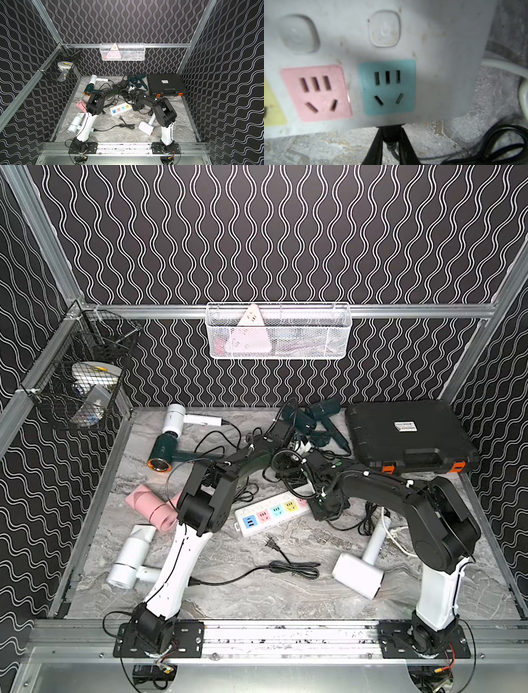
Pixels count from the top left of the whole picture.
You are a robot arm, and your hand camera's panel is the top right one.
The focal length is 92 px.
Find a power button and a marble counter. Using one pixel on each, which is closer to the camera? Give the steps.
Power button: at (383, 28), depth ≈ 5.1 cm
Marble counter: at (321, 148), depth ≈ 10.6 cm
Comparison: 5.1 < 10.6
Closer: power button
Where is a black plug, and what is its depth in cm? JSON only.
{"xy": [390, 135], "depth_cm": 7.8}
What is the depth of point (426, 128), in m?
0.112
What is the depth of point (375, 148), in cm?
6.6
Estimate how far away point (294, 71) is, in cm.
5.2
